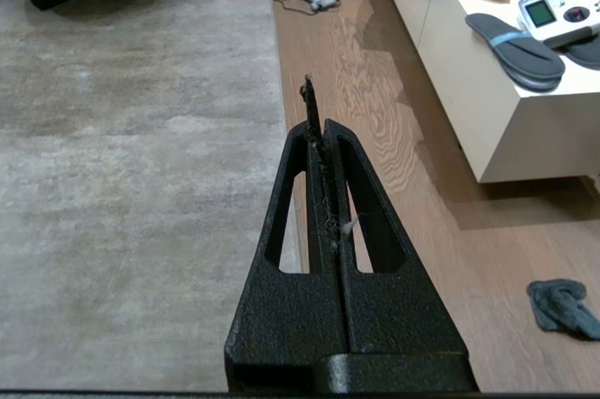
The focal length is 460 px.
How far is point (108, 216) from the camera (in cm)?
123.1
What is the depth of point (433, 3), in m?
1.358
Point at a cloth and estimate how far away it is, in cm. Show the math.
Position in the image: (565, 307)
Edges: (564, 332), (575, 281)
Apparent span = sqrt((575 - 564)**2 + (332 - 281)**2) = 52 px
Actual span ~ 12.1 cm
Distance from the camera = focal length * actual span / apparent span = 460 * 12.1 / 52 = 107.0 cm
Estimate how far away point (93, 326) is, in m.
1.037
